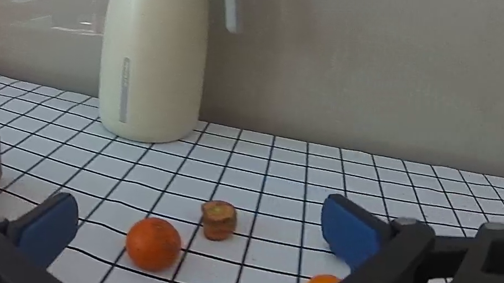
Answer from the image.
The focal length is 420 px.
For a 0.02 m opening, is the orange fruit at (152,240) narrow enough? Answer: no
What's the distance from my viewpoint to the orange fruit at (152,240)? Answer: Its depth is about 28.5 cm.
